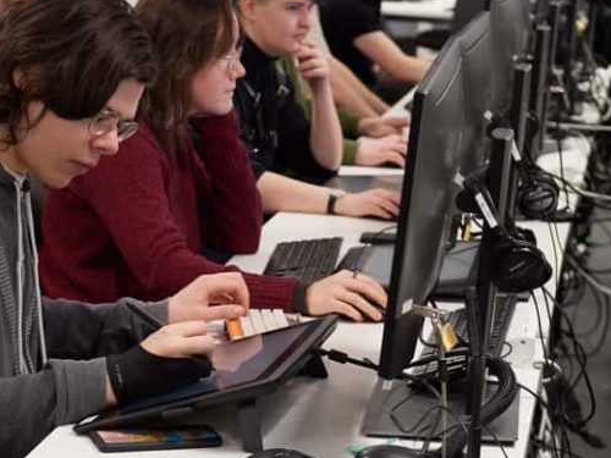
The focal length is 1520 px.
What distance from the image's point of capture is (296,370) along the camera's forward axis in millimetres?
1918

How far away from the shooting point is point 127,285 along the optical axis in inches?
102

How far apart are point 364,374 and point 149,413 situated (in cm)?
42

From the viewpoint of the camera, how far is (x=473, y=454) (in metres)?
1.77

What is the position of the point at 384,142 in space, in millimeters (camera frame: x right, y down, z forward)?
(206, -227, 3982)

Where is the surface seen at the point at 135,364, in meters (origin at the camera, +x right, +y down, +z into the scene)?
(-0.21, 0.17, 1.89)

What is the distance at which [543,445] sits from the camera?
3013 mm

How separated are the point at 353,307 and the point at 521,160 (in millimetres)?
343

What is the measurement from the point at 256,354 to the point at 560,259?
1.39 metres

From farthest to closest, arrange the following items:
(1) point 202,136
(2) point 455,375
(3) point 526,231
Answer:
(1) point 202,136
(3) point 526,231
(2) point 455,375

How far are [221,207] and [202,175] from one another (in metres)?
0.08

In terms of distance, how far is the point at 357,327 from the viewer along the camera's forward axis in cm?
239

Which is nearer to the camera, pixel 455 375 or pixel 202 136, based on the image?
pixel 455 375

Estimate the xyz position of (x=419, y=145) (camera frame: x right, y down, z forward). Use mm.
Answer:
(127, -92, 1696)

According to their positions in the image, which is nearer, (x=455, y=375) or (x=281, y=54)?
(x=455, y=375)

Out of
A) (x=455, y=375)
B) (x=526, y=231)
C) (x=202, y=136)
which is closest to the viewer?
(x=455, y=375)

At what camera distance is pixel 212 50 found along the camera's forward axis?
2622 millimetres

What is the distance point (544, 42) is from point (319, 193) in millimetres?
582

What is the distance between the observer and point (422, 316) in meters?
1.89

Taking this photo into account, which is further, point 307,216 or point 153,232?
point 307,216

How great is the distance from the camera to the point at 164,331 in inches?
75.8

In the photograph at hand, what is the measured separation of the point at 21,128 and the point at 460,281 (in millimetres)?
1008

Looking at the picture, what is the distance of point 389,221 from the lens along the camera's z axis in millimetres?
3233
